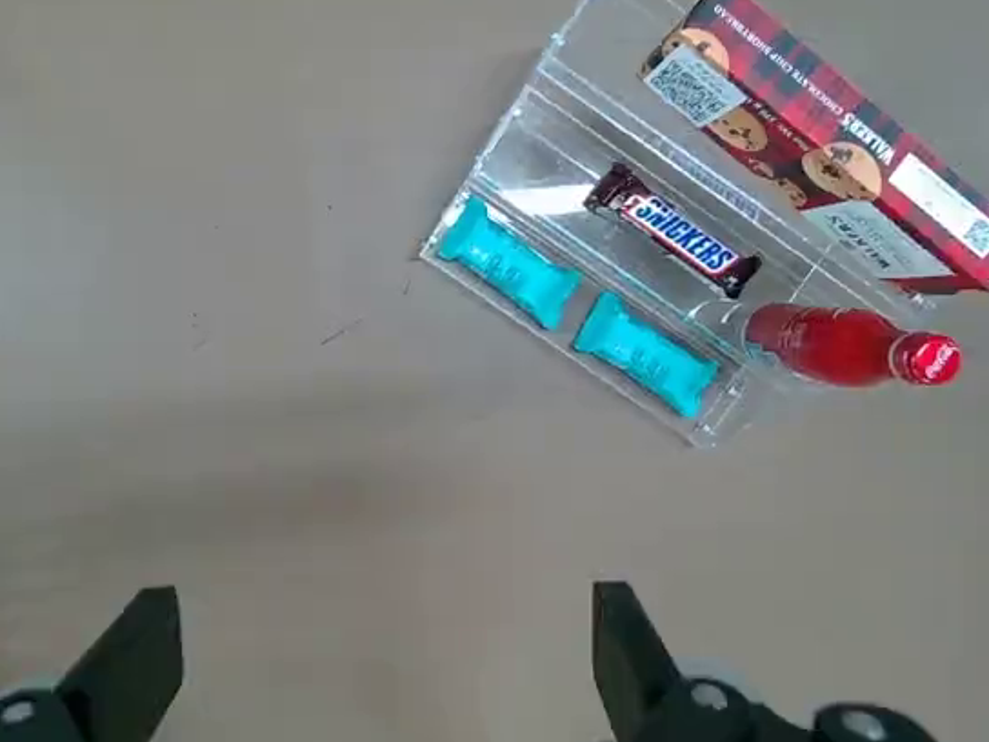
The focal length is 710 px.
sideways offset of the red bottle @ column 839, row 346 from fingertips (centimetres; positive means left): -27
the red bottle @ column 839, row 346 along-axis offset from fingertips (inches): 12
